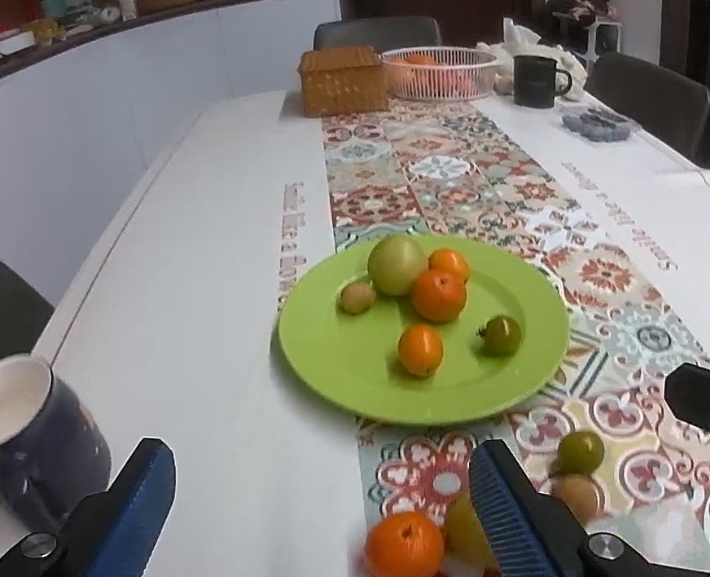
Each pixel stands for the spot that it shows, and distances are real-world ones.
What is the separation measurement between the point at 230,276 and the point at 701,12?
207.1 centimetres

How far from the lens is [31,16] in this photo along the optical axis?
64.44 inches

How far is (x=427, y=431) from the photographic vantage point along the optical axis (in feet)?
1.020

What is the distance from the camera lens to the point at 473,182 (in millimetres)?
612

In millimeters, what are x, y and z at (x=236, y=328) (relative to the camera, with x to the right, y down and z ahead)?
(-100, 34, 413)

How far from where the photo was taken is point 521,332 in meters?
0.365

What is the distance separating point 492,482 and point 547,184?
56.9cm

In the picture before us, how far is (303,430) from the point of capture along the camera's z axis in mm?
319

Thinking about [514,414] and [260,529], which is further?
[514,414]

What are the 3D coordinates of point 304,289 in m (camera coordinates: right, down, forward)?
(-0.042, 0.001, 0.413)

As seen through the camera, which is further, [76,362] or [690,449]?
[76,362]

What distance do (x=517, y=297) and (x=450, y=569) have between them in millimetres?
230

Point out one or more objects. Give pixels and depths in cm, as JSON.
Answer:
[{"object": "dark blue mug", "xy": [31, 440], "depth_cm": 22.1}, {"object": "orange", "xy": [405, 548], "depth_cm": 21.2}]

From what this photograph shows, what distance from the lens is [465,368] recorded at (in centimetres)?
34.5

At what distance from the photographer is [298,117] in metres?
0.918

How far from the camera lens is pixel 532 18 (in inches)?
80.47

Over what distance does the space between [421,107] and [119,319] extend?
707 millimetres

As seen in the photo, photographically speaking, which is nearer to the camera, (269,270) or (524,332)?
(524,332)
